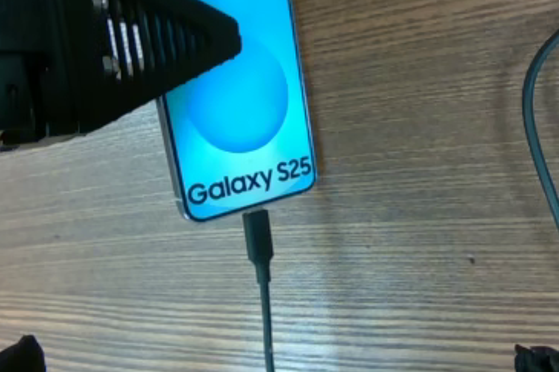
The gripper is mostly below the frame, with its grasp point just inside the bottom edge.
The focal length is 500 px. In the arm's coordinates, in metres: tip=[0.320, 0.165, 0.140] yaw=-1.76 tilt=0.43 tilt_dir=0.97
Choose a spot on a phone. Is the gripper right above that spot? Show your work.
Phone: pixel (236, 114)
Going straight down, the gripper lands at: (412, 184)
Offset right in the picture ≈ -0.072 m
Offset up in the picture ≈ 0.033 m
Picture right, in the arm's axes = (cos(yaw), sin(yaw)) = (cos(-1.76), sin(-1.76)) = (-0.188, -0.982)
Picture up, in the arm's axes = (-sin(yaw), cos(yaw)) = (0.982, -0.188)
Move = offset right × picture right + offset up × picture up = -0.072 × (-0.188, -0.982) + 0.033 × (0.982, -0.188) = (0.046, 0.064) m
New position = tip + move = (0.320, 0.165) + (0.046, 0.064) = (0.366, 0.229) m
Length of the move = √(0.046² + 0.064²) = 0.079 m
Lined up (within 0.02 m)? 0.079 ≥ 0.02, so no
